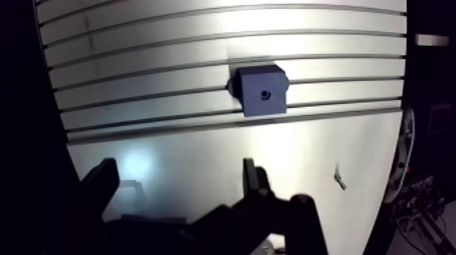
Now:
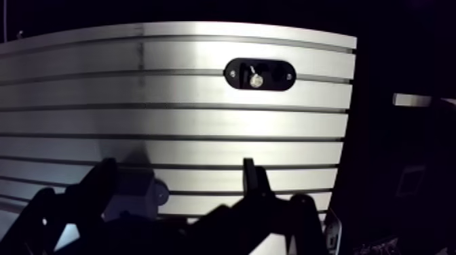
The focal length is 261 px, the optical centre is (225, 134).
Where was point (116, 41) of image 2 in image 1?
out of view
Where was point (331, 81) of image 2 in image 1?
out of view
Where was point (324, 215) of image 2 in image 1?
[398, 101]
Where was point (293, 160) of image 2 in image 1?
[376, 50]
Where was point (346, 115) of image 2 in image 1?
[405, 17]
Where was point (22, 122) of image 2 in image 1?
[135, 35]
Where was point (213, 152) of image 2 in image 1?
[322, 43]
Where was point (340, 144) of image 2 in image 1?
[405, 39]
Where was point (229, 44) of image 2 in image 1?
out of view
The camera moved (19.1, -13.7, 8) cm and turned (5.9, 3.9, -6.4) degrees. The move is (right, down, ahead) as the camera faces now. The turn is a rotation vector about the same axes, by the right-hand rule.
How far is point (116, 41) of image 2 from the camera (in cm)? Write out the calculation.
In image 1: out of view, so can't triangulate
Depth ~ 34.5 cm
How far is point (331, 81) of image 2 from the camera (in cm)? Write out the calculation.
In image 1: out of view, so can't triangulate
Depth ~ 38.5 cm
